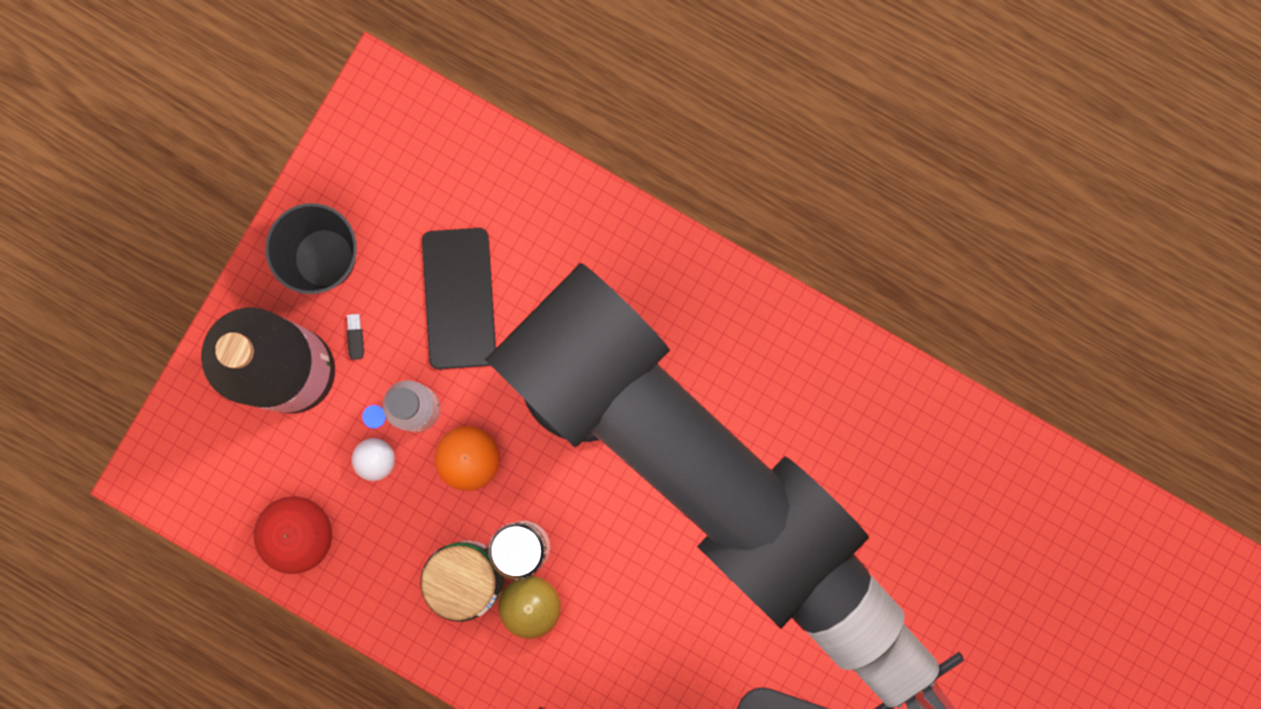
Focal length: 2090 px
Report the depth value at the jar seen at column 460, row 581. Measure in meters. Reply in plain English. The jar seen at column 460, row 581 lies at roughly 1.98 m from the camera.
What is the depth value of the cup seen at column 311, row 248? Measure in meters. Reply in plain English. The cup seen at column 311, row 248 appears at a camera distance of 2.11 m.
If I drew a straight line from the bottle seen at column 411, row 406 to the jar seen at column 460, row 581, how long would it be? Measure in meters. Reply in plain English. Measured in 3D, the distance from the bottle seen at column 411, row 406 to the jar seen at column 460, row 581 is 0.17 m.
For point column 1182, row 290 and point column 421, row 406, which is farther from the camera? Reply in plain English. Measured from the camera, the farther of point column 1182, row 290 and point column 421, row 406 is point column 1182, row 290.
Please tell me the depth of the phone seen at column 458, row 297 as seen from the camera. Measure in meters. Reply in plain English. The distance between the lens and the phone seen at column 458, row 297 is 2.11 m.
